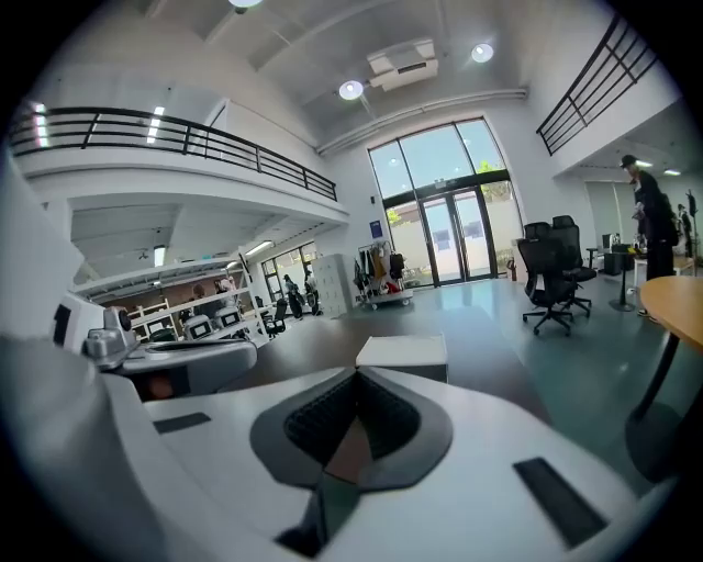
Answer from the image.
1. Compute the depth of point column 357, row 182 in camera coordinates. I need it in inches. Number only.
178.4
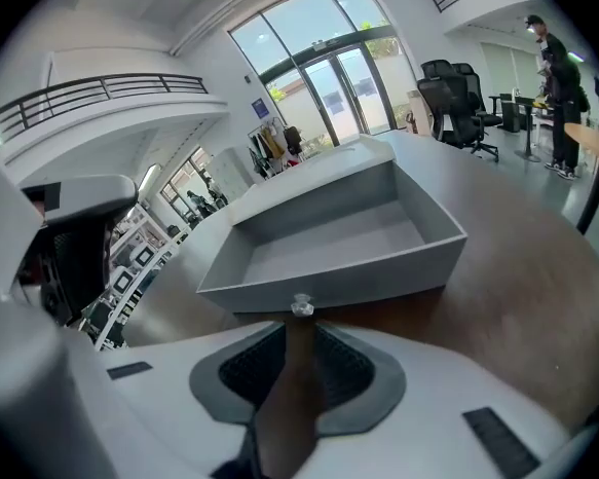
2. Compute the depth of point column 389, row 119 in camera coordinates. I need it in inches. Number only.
125.3
